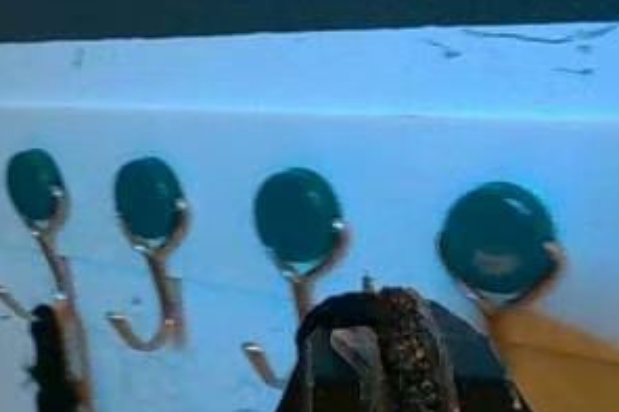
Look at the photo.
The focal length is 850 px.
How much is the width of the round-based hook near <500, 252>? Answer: 1.9 cm
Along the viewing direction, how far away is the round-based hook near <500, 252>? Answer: 14.0 cm
